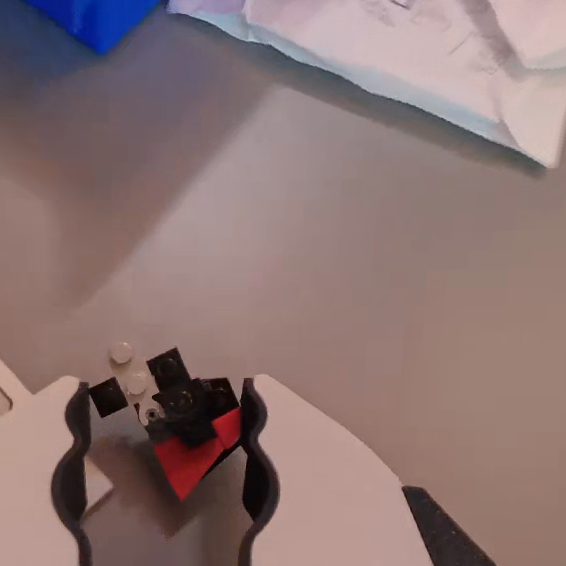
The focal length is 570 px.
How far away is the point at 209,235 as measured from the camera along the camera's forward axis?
180 mm

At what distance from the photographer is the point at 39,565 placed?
0.07m

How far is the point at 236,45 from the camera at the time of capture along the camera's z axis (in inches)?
8.36

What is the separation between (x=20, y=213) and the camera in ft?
0.54

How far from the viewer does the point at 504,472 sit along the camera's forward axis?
0.569 feet

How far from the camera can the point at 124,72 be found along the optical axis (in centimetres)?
19.6

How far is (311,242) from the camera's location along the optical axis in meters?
0.19
